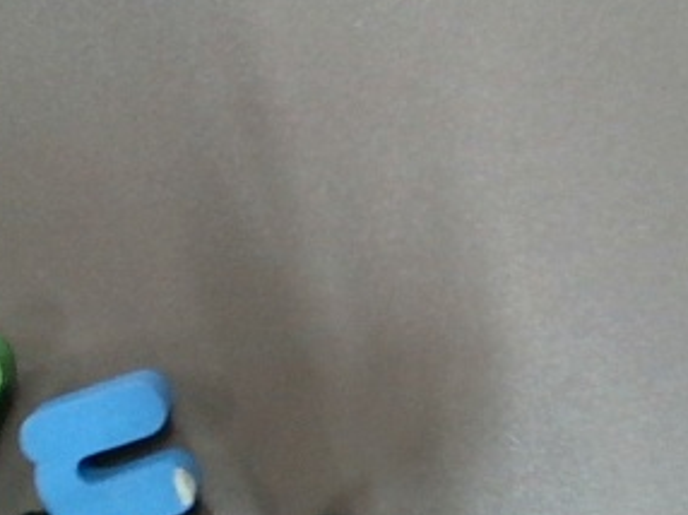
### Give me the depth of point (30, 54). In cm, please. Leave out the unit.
14.4

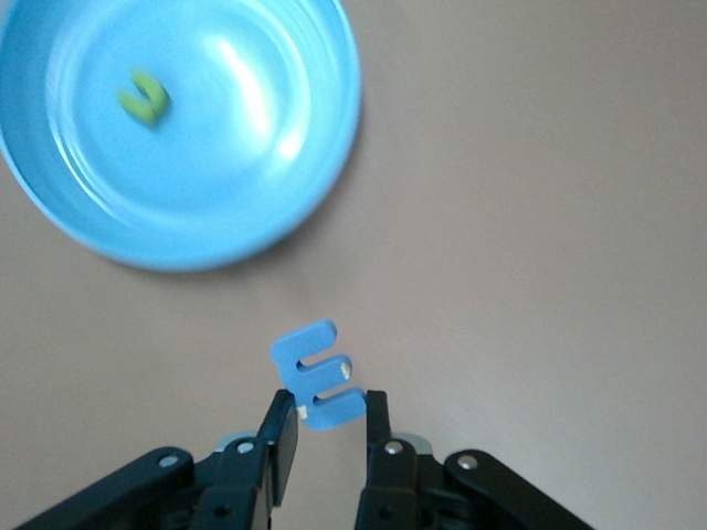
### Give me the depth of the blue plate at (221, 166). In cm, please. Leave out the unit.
25.1

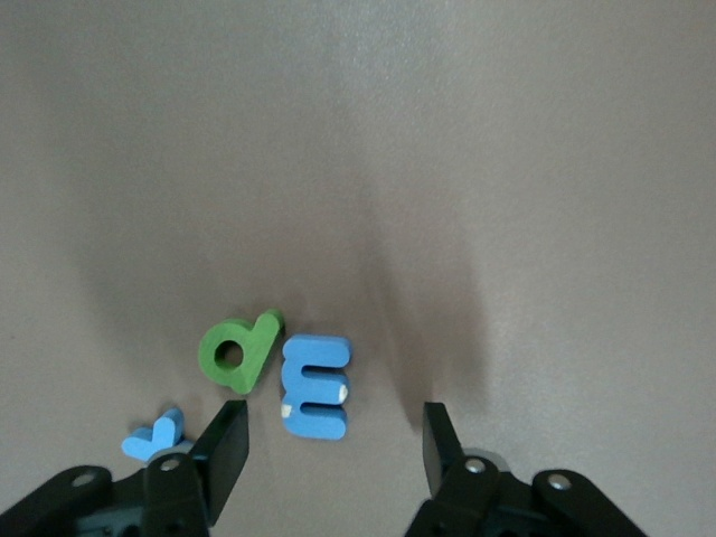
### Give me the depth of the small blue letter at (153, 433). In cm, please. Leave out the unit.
16.3

